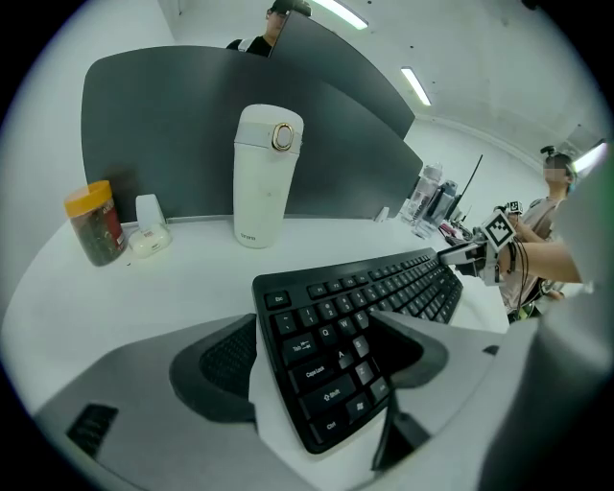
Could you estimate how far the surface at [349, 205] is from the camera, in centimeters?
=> 35.1 centimeters
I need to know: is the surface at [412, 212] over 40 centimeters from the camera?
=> yes
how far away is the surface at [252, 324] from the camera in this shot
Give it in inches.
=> 3.7 inches
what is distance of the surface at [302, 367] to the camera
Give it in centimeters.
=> 7.8 centimeters
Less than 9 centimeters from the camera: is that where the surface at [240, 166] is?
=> no
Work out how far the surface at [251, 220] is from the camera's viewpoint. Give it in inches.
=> 6.7 inches
